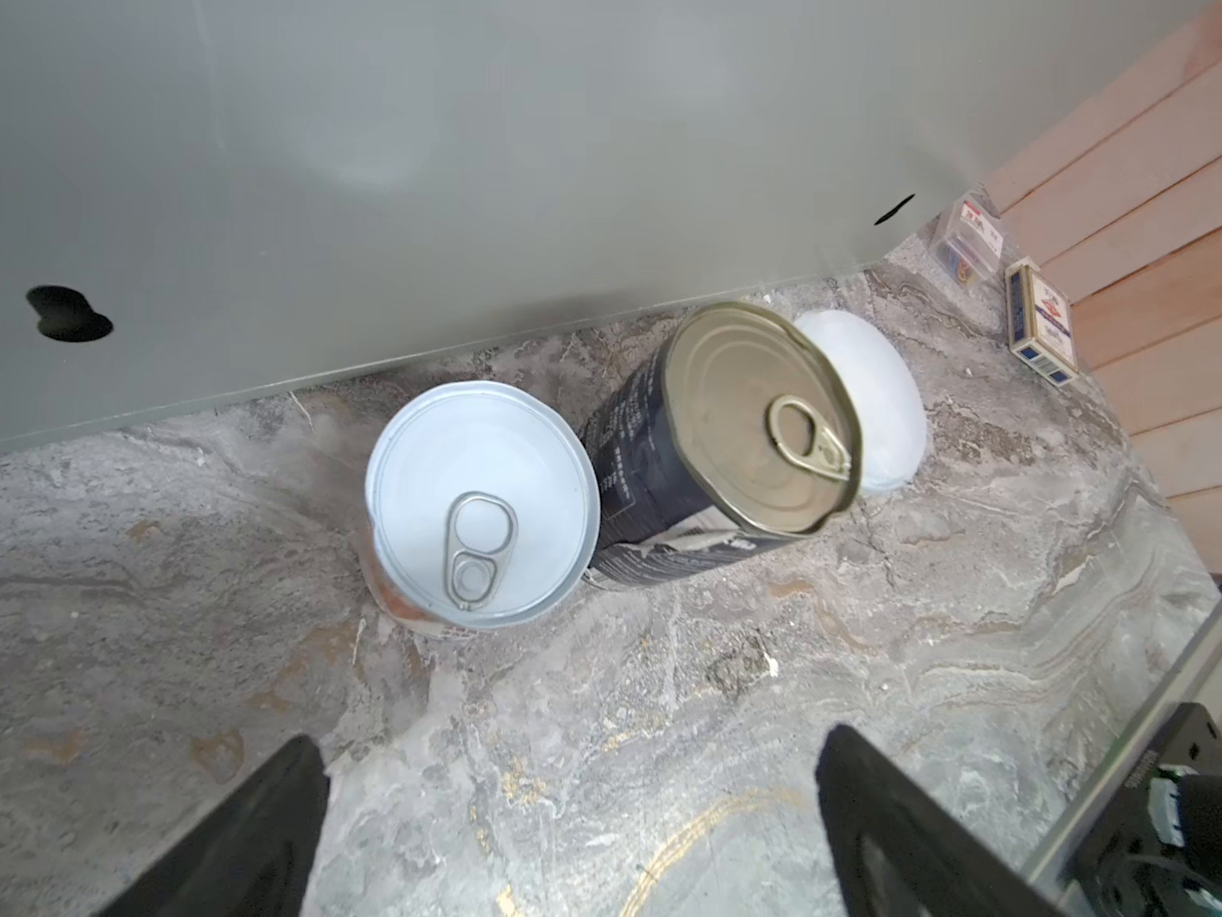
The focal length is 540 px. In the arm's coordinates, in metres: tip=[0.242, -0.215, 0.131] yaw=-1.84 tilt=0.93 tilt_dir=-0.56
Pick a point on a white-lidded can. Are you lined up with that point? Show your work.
White-lidded can: at (482, 502)
Going straight down, the gripper lands at: (444, 734)
Gap right in the image ≈ -0.005 m (measured parallel to the ground, though from here the point appears right of the landing spot)
Gap up in the image ≈ 0.063 m
Image right, in the arm's axes = (cos(yaw), sin(yaw)) = (cos(-1.84), sin(-1.84)) = (-0.266, -0.964)
Image up, in the arm's axes = (-sin(yaw), cos(yaw)) = (0.964, -0.266)
Move = gap right × image right + gap up × image up = -0.005 × (-0.266, -0.964) + 0.063 × (0.964, -0.266) = (0.062, -0.012) m
New position = tip + move = (0.242, -0.215) + (0.062, -0.012) = (0.304, -0.227) m
Length of the move = √(0.062² + (-0.012)²) = 0.063 m
Lined up (within 0.02 m)? 0.063 ≥ 0.02, so no
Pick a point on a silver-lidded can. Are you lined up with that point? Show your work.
Silver-lidded can: at (725, 438)
Going straight down, the gripper lands at: (444, 734)
Gap right in the image ≈ 0.055 m
Gap up in the image ≈ 0.074 m
Image right, in the arm's axes = (cos(yaw), sin(yaw)) = (cos(-1.84), sin(-1.84)) = (-0.266, -0.964)
Image up, in the arm's axes = (-sin(yaw), cos(yaw)) = (0.964, -0.266)
Move = gap right × image right + gap up × image up = 0.055 × (-0.266, -0.964) + 0.074 × (0.964, -0.266) = (0.057, -0.073) m
New position = tip + move = (0.242, -0.215) + (0.057, -0.073) = (0.299, -0.288) m
Length of the move = √(0.057² + (-0.073)²) = 0.093 m
Lined up (within 0.02 m)? 0.093 ≥ 0.02, so no
